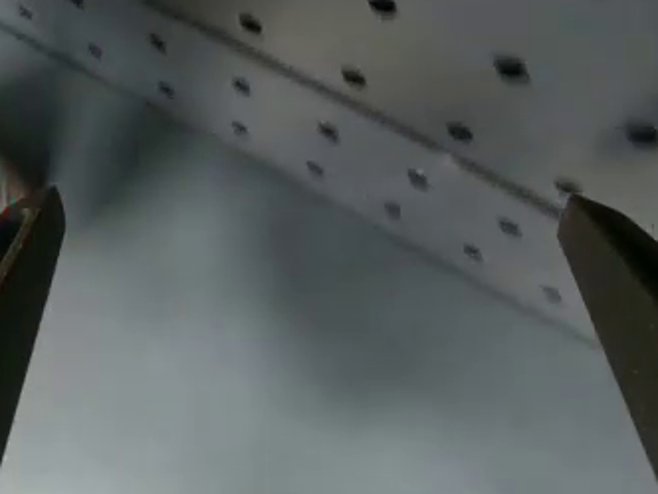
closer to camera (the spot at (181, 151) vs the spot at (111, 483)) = The spot at (111, 483).
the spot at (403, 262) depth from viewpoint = 22.2 cm.
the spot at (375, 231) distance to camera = 22.4 cm.
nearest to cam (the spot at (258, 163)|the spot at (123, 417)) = The spot at (123, 417).
